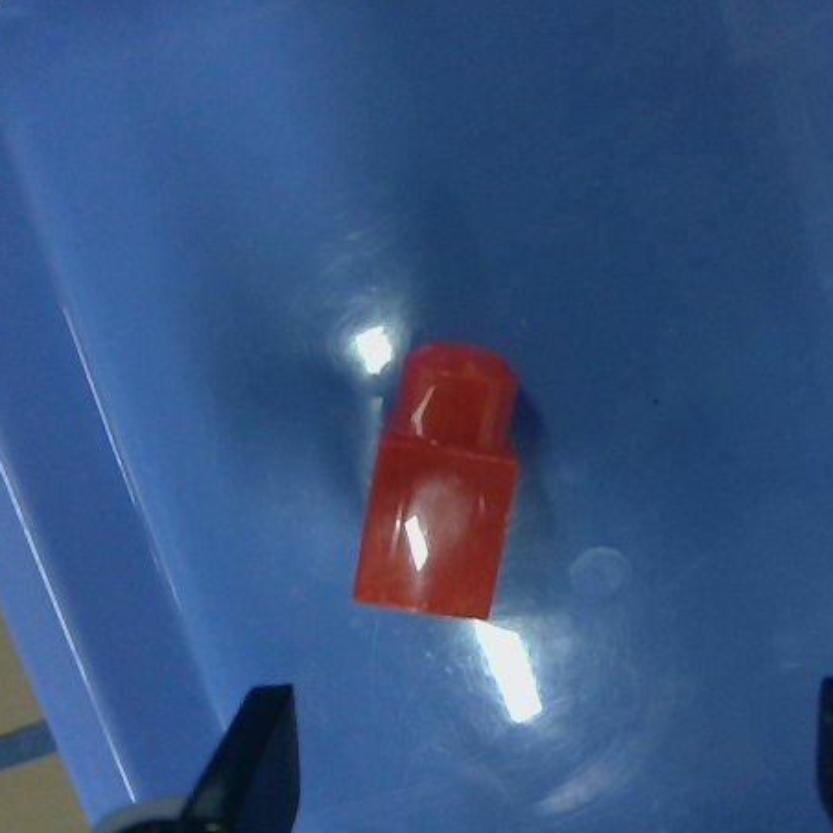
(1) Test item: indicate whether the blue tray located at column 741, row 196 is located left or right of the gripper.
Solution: Confirmed: right.
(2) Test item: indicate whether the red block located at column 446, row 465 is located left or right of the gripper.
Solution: Confirmed: left.
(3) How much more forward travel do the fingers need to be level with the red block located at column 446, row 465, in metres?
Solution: Roughly 0.030 m.
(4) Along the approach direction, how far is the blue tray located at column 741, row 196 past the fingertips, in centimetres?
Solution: 5.9 cm forward.
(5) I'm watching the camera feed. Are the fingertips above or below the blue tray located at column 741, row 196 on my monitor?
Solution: In the photo, the fingertips are below the blue tray located at column 741, row 196.
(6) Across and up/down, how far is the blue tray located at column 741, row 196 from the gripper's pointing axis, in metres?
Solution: Move 0.049 m right and 0.099 m up.
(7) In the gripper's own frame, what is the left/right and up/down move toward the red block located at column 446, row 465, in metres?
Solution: Shift 0.021 m left and 0.039 m up.
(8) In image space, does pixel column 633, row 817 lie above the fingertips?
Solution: No.
